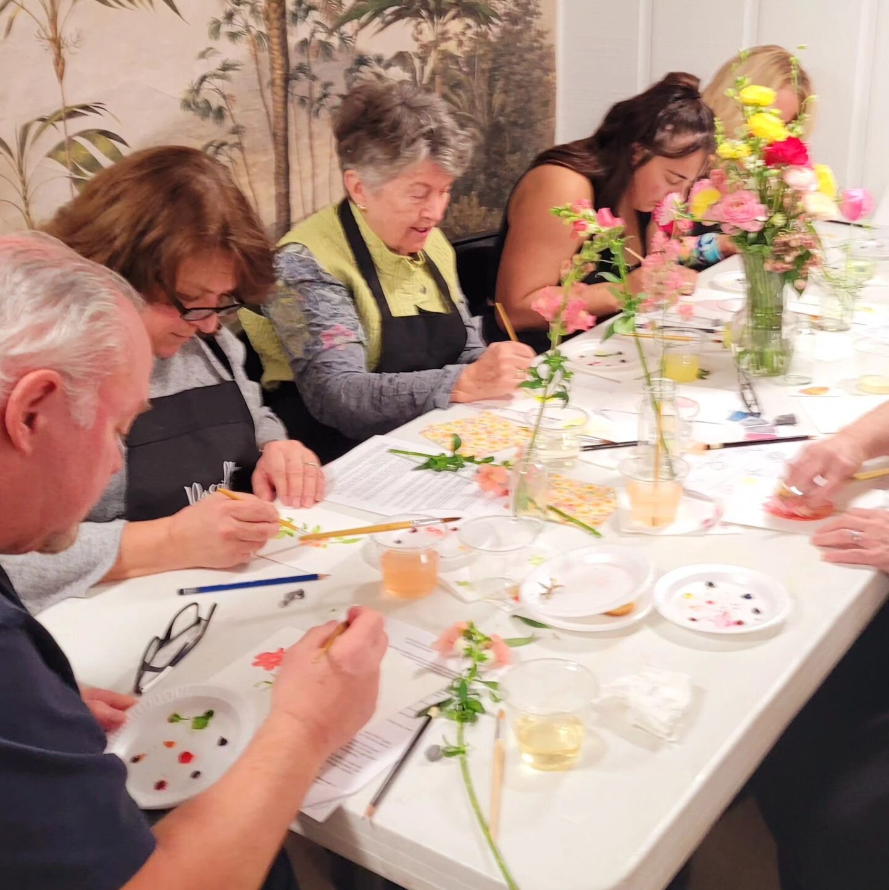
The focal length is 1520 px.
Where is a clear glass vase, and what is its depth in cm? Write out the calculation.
Position in the image: (761, 323)
Opposite edges: (759, 254), (763, 377)
Span in the image = sqrt((763 - 759)^2 + (377 - 254)^2) = 123 px
Physical span ≈ 18.2 cm
Distance from the camera = focal length * physical span / span in the image = 1520 * 18.2 / 123 = 224.9 cm
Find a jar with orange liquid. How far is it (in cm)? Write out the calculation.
Position in the image: (409, 560)
Opposite edges: (406, 599), (413, 516)
Span in the image = sqrt((413 - 406)^2 + (599 - 516)^2) = 83 px
Physical span ≈ 9.3 cm
Distance from the camera = focal length * physical span / span in the image = 1520 * 9.3 / 83 = 170.3 cm
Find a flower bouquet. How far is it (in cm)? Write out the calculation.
Position in the image: (766, 218)
Opposite edges: (763, 87), (769, 375)
Span in the image = sqrt((769 - 763)^2 + (375 - 87)^2) = 288 px
Physical span ≈ 40.5 cm
Distance from the camera = focal length * physical span / span in the image = 1520 * 40.5 / 288 = 213.8 cm
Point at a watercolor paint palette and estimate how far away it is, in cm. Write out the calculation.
Position in the image: (181, 743)
Opposite edges: (127, 779), (247, 700)
Span in the image = sqrt((247 - 127)^2 + (779 - 700)^2) = 144 px
Physical span ≈ 13.7 cm
Distance from the camera = focal length * physical span / span in the image = 1520 * 13.7 / 144 = 144.6 cm
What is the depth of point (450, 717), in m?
1.47
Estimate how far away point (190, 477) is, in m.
2.02
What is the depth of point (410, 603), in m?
1.66
